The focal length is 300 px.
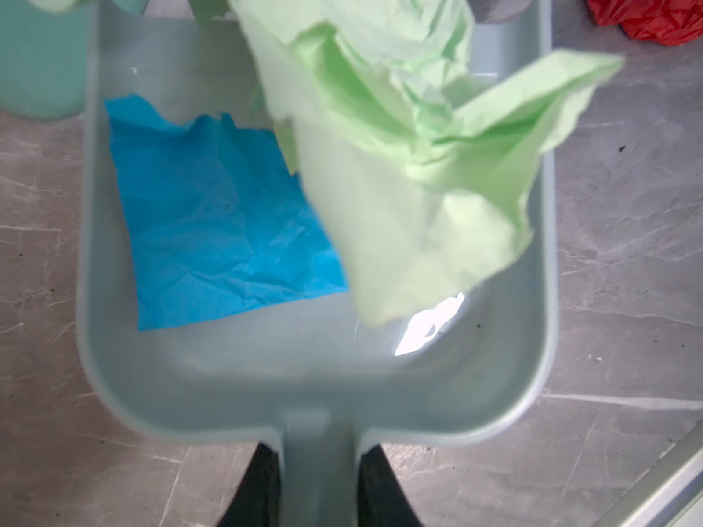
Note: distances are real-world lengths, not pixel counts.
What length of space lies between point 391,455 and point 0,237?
32.2 cm

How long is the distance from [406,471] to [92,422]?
0.220 m

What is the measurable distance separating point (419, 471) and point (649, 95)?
287 millimetres

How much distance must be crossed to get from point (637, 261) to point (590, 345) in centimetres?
6.2

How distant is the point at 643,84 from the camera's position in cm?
22.8

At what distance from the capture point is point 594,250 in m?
0.219

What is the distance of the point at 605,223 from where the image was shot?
221mm

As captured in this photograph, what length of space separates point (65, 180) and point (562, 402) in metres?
0.382

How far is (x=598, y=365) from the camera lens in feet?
0.706

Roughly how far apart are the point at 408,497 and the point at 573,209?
21.2 centimetres

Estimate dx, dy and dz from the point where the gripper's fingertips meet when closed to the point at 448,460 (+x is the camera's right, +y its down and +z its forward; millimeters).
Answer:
(74, 72, 111)

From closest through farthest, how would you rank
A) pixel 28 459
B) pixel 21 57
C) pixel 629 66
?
1. pixel 21 57
2. pixel 28 459
3. pixel 629 66

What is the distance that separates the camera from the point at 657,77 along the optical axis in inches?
9.01

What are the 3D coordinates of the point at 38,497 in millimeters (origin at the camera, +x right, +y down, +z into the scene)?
(-220, 155, 187)

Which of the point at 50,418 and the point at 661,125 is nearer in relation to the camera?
the point at 50,418

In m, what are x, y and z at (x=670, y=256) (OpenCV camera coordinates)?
(0.209, -0.005, 0.222)

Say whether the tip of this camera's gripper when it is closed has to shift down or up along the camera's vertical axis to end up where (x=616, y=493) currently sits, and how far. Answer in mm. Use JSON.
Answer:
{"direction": "down", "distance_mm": 87}

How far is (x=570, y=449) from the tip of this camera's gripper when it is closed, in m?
0.201

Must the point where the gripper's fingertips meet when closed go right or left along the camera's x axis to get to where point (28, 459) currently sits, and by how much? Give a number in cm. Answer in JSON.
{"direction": "left", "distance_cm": 21.9}

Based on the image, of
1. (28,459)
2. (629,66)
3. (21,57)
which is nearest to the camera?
(21,57)

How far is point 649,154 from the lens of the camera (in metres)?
0.225

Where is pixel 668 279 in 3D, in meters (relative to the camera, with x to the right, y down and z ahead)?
(0.207, 0.010, 0.221)

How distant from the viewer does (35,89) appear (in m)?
0.164

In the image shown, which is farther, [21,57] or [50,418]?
[50,418]

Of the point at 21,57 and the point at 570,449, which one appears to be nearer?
the point at 21,57

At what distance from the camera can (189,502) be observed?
193mm

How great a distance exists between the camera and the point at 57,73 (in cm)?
16.7
